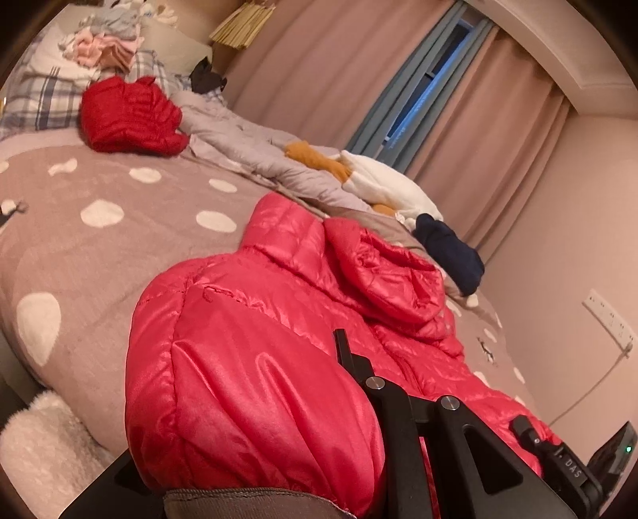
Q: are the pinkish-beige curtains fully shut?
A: no, there's a gap between them
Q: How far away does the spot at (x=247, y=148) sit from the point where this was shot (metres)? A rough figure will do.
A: 0.72 m.
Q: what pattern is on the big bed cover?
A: white polka dots on beige
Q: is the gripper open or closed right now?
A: The gripper is open, with its jaws spread apart.
